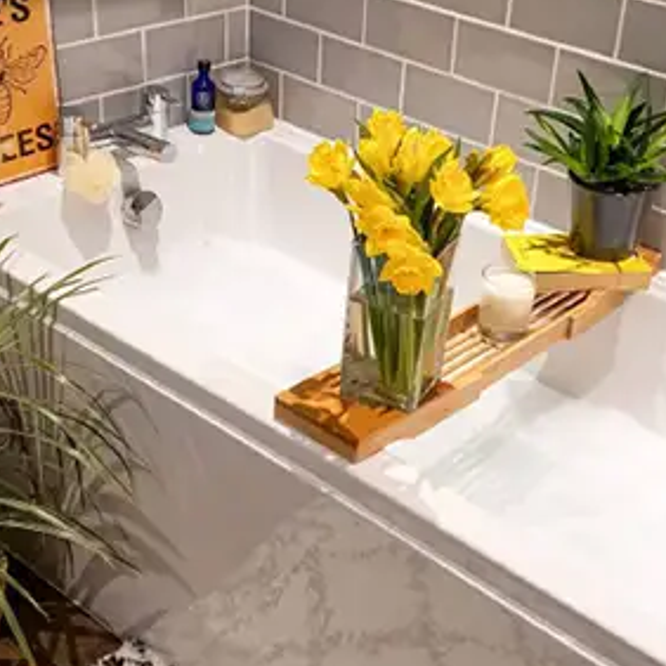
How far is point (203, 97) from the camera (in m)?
2.480
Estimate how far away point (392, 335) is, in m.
1.585
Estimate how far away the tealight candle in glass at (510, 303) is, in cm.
184.6
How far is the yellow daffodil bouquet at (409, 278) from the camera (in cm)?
147.1
